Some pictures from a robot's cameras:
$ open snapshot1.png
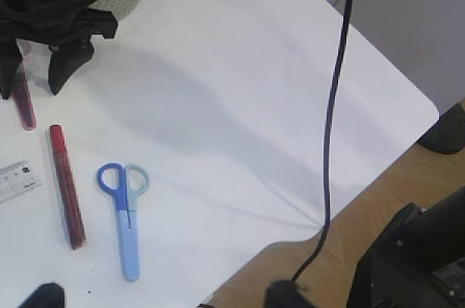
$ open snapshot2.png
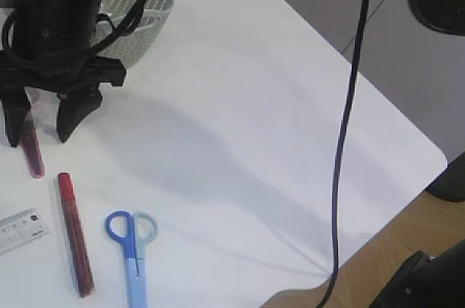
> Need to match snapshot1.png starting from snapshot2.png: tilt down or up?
Down.
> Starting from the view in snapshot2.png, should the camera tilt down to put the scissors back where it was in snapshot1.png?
Yes.
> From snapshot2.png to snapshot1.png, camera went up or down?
Down.
